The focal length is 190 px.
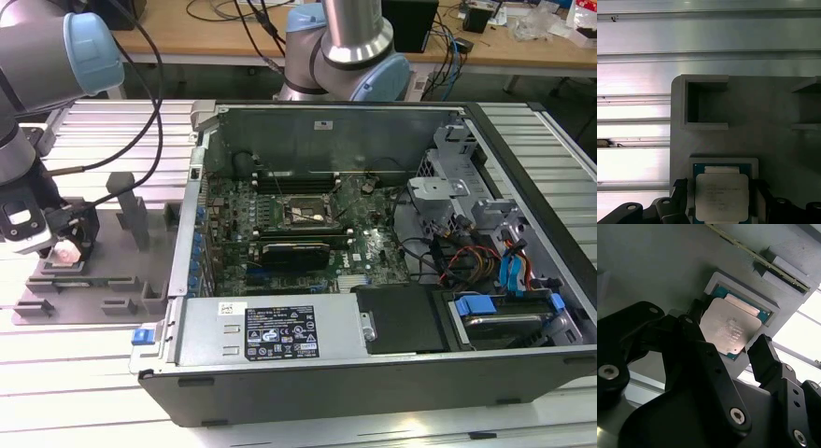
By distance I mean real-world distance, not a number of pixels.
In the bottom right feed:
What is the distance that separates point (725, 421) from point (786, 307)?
0.118 meters

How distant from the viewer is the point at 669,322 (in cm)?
11.0

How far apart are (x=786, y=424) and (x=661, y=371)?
0.149 meters

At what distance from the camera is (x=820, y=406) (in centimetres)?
9.2

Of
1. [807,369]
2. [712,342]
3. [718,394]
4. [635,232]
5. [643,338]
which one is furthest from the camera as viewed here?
[807,369]

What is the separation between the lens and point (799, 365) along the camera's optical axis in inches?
7.40

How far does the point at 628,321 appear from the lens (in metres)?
0.087

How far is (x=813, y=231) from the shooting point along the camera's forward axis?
0.104 m

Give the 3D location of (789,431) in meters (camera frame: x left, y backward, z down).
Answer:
(-0.029, -0.064, 0.034)

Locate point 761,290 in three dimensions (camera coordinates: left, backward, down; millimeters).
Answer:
(-41, -141, -35)

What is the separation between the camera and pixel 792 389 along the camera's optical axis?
3.55 inches

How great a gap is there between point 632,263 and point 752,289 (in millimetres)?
91

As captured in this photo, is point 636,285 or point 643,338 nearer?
point 643,338

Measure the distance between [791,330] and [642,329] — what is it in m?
0.132

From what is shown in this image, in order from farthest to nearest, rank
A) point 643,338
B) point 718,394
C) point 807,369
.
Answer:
point 807,369 > point 643,338 > point 718,394

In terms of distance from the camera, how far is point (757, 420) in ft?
0.233

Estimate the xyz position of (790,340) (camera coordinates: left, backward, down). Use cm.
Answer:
(-7.8, -17.2, 0.4)

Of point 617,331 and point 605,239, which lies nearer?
point 617,331

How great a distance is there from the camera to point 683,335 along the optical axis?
9.9 centimetres

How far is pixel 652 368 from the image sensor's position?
0.191m

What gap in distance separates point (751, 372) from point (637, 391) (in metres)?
0.136

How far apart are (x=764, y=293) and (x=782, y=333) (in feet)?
0.159

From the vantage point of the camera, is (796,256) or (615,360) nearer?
(615,360)
